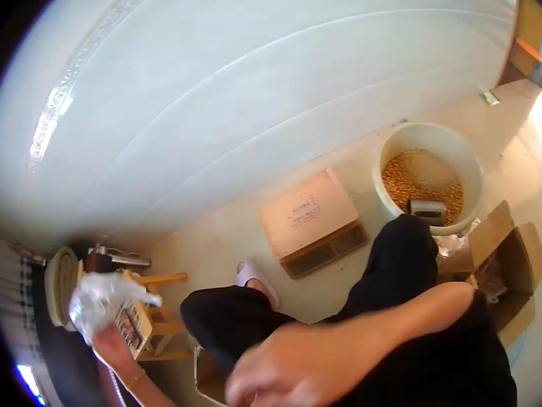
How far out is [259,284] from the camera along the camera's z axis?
76.8 centimetres

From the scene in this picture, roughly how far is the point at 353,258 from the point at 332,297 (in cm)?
18.9

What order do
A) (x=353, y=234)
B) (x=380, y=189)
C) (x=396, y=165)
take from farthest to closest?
(x=353, y=234)
(x=396, y=165)
(x=380, y=189)

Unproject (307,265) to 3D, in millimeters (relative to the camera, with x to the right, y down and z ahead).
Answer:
(131, 226, 741)

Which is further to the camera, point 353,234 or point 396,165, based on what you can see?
point 353,234

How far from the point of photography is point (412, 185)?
57.2cm

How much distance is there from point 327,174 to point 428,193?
373 millimetres

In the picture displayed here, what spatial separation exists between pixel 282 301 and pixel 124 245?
3.514 ft

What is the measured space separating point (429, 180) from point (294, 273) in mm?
592

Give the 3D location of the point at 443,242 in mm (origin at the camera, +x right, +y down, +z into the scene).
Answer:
(629, 142, 565)

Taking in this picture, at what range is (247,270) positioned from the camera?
0.826 meters

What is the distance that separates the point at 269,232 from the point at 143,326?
609mm

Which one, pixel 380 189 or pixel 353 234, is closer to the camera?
pixel 380 189

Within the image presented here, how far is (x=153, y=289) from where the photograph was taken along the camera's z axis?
2.633 feet

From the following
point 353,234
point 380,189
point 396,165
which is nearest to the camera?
point 380,189

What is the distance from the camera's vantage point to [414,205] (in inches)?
18.77

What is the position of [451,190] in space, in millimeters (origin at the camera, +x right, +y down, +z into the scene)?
(561, -45, 477)

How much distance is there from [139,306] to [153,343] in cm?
26.8

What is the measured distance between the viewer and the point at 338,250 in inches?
28.08

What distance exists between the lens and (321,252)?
722 mm

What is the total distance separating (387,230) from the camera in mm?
359

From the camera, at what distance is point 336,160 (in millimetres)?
924
